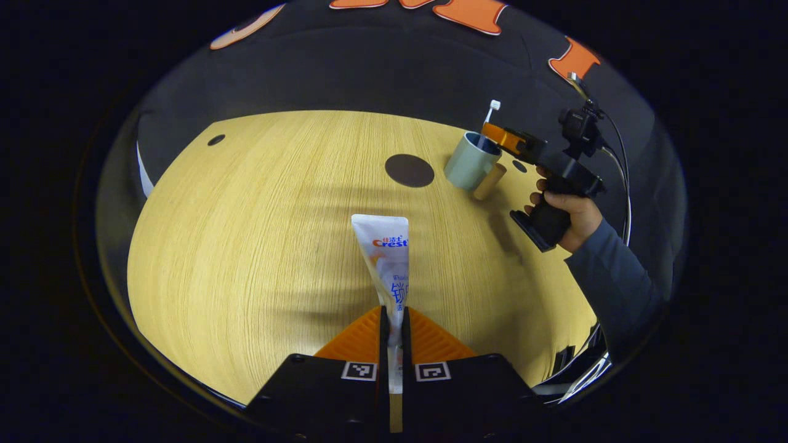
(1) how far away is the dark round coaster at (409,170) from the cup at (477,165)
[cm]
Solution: 11.3 centimeters
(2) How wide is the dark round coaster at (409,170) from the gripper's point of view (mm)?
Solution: 86 millimeters
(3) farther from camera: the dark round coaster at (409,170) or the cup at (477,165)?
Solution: the dark round coaster
